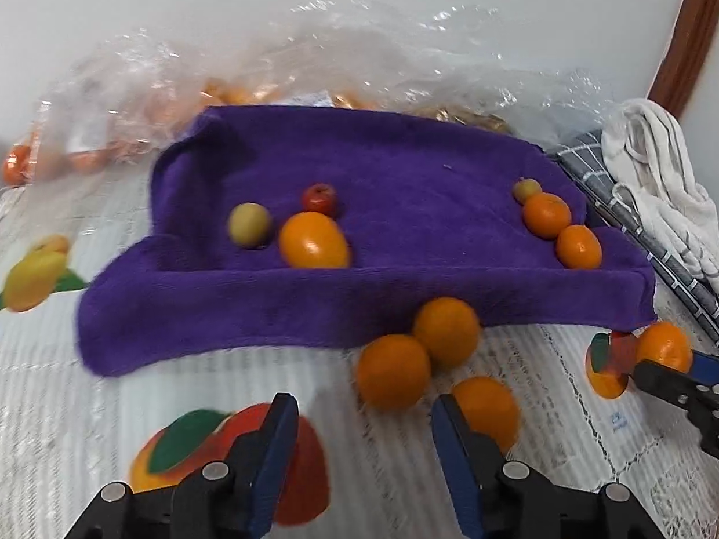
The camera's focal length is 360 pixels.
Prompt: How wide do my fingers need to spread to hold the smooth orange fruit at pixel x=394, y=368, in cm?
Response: approx. 3.2 centimeters

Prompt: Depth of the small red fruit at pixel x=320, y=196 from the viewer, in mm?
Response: approx. 205 millimeters

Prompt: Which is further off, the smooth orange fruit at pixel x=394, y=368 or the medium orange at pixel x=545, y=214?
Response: the medium orange

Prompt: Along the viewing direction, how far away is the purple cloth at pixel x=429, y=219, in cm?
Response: approx. 24.2 centimeters

